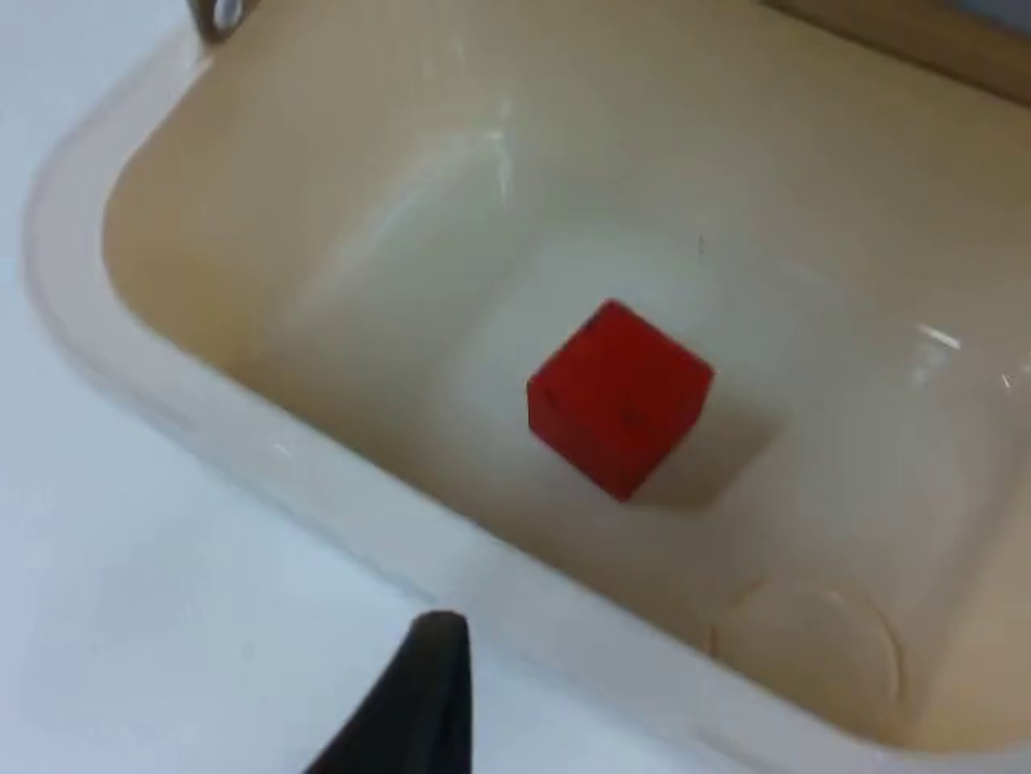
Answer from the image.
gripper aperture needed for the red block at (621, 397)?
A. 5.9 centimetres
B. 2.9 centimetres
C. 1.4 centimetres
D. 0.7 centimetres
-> A. 5.9 centimetres
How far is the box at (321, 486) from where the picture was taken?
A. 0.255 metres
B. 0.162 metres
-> A. 0.255 metres
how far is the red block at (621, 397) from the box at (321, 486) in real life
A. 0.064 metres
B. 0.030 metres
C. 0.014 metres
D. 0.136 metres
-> D. 0.136 metres
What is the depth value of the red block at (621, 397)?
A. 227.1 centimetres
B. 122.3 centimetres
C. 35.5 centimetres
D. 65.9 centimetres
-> C. 35.5 centimetres
